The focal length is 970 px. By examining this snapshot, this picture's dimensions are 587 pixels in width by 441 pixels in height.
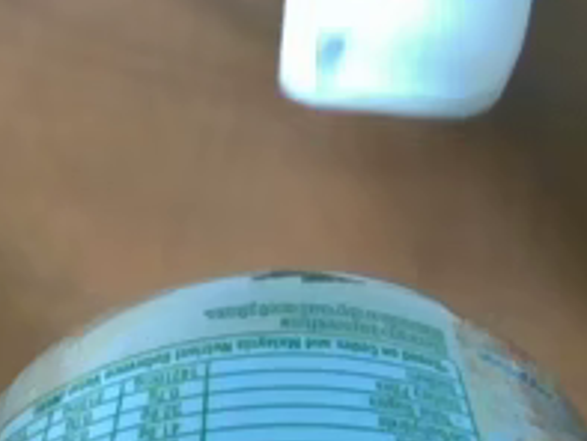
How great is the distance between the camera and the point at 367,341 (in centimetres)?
8.4

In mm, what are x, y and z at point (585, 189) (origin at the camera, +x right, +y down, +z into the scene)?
(119, -12, 402)

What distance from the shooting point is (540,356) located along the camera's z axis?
381 mm

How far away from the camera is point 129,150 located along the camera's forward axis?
393 mm

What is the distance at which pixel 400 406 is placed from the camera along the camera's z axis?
7.8 centimetres

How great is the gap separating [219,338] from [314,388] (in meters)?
0.010

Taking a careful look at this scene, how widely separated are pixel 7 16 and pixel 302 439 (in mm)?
369

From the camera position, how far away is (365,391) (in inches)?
3.10

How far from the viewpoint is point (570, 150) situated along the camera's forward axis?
0.406 m

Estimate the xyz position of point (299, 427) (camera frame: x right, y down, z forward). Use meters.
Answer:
(0.000, 0.016, 0.074)

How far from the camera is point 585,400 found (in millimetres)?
376

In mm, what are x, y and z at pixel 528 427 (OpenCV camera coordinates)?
(21, 18, 84)

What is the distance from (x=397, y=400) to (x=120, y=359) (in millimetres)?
25

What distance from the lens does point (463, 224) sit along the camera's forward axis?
0.394 meters

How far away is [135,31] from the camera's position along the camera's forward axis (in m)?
0.409

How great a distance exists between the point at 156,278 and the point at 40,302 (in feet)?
0.151
